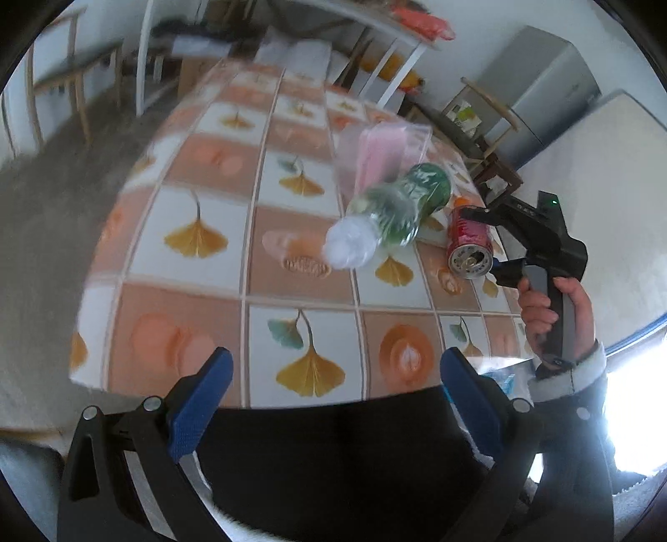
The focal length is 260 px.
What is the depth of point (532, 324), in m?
0.205
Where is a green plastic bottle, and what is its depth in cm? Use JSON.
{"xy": [385, 215], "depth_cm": 21.5}
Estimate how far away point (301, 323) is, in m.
0.195
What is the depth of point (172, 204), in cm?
18.6
